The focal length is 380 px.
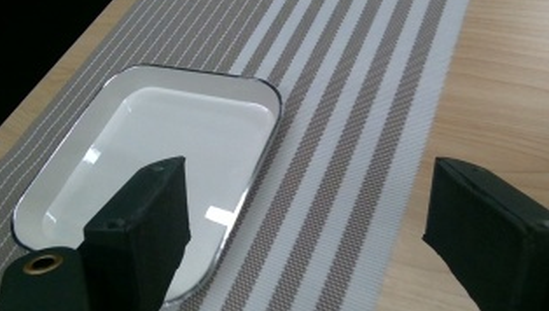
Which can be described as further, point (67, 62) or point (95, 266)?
point (67, 62)

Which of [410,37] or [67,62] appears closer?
[410,37]

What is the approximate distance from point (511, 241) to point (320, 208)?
0.471ft

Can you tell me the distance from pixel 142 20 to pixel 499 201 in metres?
0.36

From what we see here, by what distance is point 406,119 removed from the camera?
8.99 inches

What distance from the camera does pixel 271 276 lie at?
0.20m

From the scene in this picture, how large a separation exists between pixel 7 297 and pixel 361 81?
23.0cm

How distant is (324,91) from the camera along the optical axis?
10.08 inches

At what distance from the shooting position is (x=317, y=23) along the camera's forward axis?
294 millimetres

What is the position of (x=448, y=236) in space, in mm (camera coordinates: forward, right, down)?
(90, 42, 20)

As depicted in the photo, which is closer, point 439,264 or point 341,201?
point 439,264

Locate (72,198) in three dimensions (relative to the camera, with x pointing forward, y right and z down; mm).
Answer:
(261, -139, 30)

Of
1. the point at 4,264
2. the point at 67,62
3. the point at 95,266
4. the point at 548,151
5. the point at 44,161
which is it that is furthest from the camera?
the point at 67,62

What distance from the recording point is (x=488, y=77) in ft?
0.75

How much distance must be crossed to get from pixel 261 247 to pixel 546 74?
7.65 inches

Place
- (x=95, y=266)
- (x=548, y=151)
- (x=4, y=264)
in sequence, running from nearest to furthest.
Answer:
(x=95, y=266) < (x=548, y=151) < (x=4, y=264)

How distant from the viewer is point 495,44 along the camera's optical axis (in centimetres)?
24.2

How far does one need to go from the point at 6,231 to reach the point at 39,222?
3.3cm

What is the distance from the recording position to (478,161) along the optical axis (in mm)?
203

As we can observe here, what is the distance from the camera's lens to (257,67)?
0.28 metres

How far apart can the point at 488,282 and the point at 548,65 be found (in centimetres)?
20.6

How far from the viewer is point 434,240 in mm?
97

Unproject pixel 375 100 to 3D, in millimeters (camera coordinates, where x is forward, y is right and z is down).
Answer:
(241, 64, -35)
